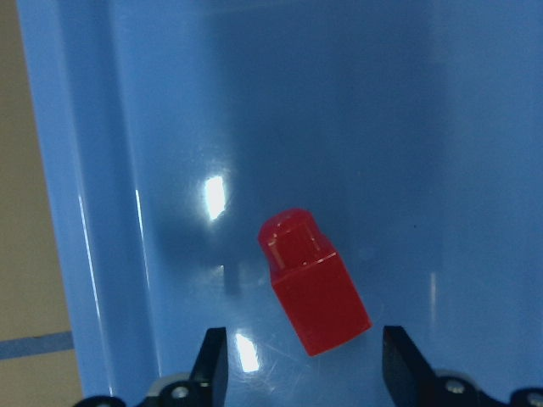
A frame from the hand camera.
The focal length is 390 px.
Prompt: What margin of depth does the surface at <50, 335> have over the surface at <300, 228>? Report lengths in centimetres.
Response: 3.1 centimetres

Prompt: distance from camera to the surface at <313, 147>? Report lengths in centimetres.
Response: 18.2 centimetres

Prompt: Give me the range from the camera to the surface at <488, 248>. Report lengths in centimetres.
Response: 19.7 centimetres

